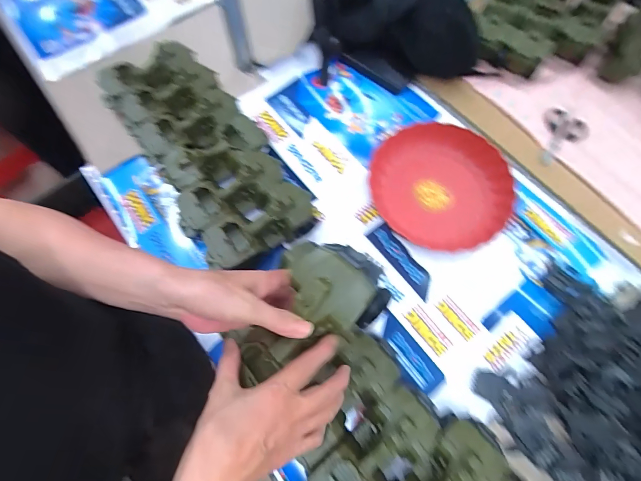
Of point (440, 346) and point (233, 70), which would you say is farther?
point (233, 70)

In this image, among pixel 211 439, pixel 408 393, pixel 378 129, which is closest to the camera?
pixel 211 439

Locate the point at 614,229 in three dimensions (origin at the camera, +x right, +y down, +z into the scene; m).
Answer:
(0.501, -0.020, 0.588)

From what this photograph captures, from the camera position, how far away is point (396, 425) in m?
0.416

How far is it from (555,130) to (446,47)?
264 millimetres

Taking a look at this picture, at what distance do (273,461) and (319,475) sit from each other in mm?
178

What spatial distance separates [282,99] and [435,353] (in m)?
0.548

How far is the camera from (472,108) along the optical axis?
2.232 feet

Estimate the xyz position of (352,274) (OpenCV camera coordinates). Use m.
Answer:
(0.028, 0.030, 0.305)

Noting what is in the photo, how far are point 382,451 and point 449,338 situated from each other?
197mm

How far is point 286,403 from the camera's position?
27.9 centimetres

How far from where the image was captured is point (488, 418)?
19.15 inches

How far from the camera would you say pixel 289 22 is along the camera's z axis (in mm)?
857

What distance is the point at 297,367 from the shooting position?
0.302 m

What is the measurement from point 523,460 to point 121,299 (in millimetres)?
534

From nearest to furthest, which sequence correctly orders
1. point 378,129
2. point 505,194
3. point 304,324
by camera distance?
point 304,324 → point 505,194 → point 378,129

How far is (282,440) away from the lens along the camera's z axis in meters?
0.275

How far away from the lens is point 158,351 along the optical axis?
1.135 feet

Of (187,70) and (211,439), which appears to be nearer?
(211,439)

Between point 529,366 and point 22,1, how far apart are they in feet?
4.217

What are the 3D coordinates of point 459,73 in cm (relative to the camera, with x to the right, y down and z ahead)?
(28.7, -34.4, 71.2)

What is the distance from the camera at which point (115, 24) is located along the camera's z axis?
2.569 ft
